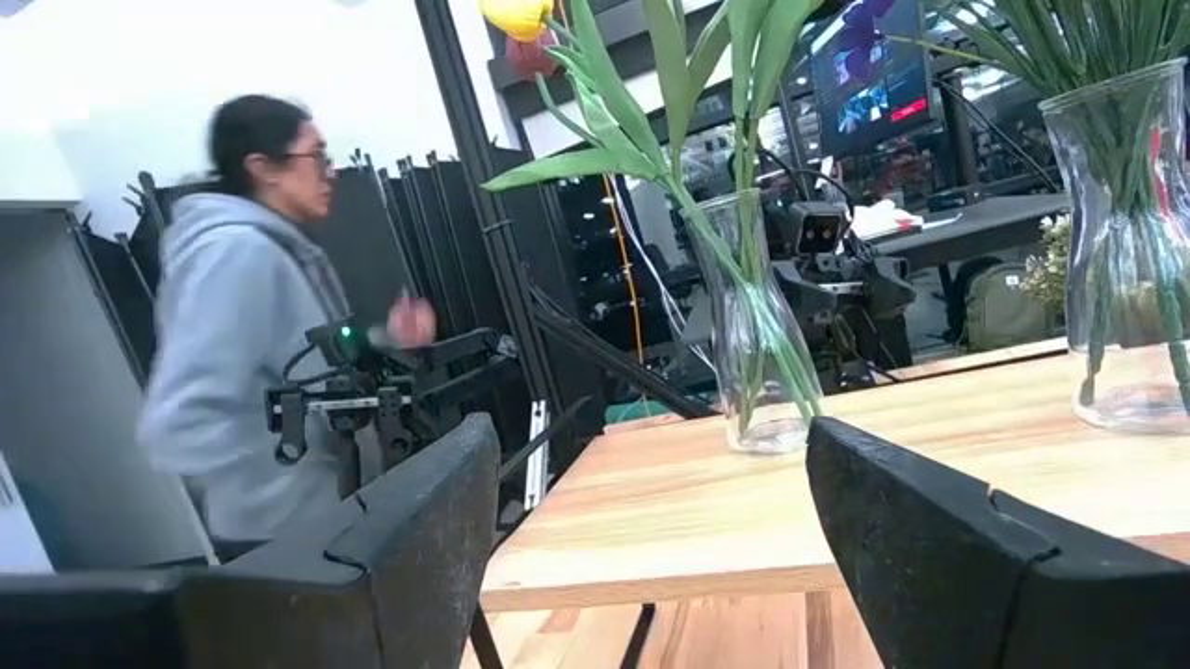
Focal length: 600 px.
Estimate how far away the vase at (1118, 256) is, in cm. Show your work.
Real size ≈ 14.1 cm
Edge pixels: (1112, 81), (1125, 430)
Apparent size = √((1125 - 1112)² + (430 - 81)²) = 349 px
Distance = focal length · real size / apparent size = 600 · 14.1 / 349 = 24.2 cm
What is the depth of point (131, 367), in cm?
231.9
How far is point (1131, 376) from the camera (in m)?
0.249
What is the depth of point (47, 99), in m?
2.421
